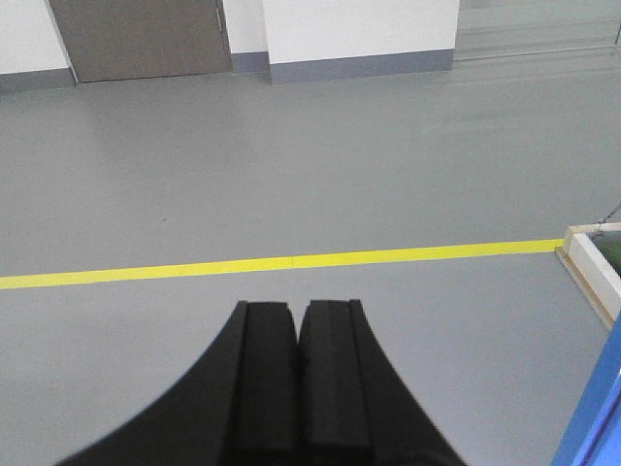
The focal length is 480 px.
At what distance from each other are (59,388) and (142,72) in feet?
7.31

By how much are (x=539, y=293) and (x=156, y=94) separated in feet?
7.39

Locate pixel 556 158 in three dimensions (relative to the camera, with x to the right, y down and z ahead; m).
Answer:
(0.950, -0.191, 1.789)

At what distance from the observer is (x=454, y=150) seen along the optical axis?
6.271 ft

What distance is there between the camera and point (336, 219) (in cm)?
163.3

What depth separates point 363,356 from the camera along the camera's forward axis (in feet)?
0.35

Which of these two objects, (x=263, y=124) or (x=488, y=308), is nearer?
(x=488, y=308)

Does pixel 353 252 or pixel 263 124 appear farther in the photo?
pixel 263 124

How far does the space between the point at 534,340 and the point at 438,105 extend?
4.494ft

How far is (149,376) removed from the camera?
3.916ft

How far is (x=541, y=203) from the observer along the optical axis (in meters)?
1.59

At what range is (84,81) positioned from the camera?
118.48 inches

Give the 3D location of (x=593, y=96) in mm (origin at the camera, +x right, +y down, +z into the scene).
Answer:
(1312, -507, 2161)

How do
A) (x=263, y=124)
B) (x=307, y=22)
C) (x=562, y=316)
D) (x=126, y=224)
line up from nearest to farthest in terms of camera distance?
(x=562, y=316), (x=126, y=224), (x=263, y=124), (x=307, y=22)

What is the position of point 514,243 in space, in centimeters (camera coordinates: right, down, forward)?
(64.2, 9.7, 144.0)

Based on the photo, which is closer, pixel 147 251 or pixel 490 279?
pixel 490 279

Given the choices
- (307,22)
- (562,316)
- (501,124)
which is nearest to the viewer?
(562,316)

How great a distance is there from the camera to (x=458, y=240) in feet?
4.86

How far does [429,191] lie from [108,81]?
221.6 cm

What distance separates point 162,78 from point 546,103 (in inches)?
83.80

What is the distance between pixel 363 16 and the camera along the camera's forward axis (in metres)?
2.47

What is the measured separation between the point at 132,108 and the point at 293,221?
1.45 meters

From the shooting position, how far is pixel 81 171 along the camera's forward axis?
82.97 inches
